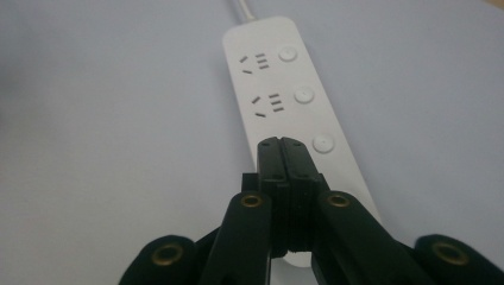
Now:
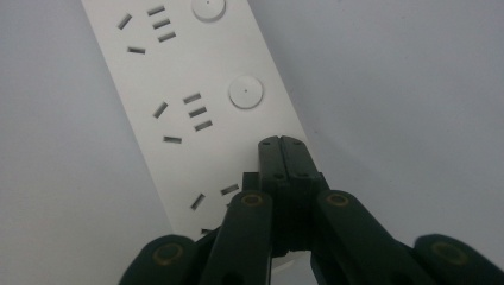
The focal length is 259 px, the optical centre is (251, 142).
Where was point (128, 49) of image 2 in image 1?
[243, 71]
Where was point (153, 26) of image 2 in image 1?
[258, 62]
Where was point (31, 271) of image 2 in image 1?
hidden
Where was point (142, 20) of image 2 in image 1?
[252, 59]
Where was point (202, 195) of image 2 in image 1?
hidden
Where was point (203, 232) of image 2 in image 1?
hidden
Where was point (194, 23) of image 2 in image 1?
[280, 61]
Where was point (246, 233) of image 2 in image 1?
on the gripper
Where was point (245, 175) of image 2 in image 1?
on the gripper
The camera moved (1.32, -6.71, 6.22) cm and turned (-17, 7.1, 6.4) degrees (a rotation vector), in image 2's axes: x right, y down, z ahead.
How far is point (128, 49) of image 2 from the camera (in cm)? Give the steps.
Match in image 1: (243, 71)
Lens distortion: small
Without the rotation = (243, 71) rotated by (17, -7.1, -6.4) degrees = (193, -20)
Shift in y = -20 - 49 = -69 px
Pixels from centre = -20 - 142 = -162 px
Depth = (focal length × move down - pixels from centre × move ahead) / shift = (259 × (-6.71) - (-162) × 6.22) / (-69) = (-1737.89 - (-1007.64)) / (-69) = -730.25 / (-69) = 10.6 cm
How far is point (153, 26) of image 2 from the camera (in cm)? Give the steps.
Match in image 1: (258, 62)
Lens distortion: small
Without the rotation = (258, 62) rotated by (17, -7.1, -6.4) degrees = (209, -33)
Shift in y = -33 - 26 = -59 px
Pixels from centre = -33 - 142 = -175 px
Depth = (focal length × move down - pixels from centre × move ahead) / shift = (259 × (-6.71) - (-175) × 6.22) / (-59) = (-1737.89 - (-1088.5)) / (-59) = -649.39 / (-59) = 11.0 cm
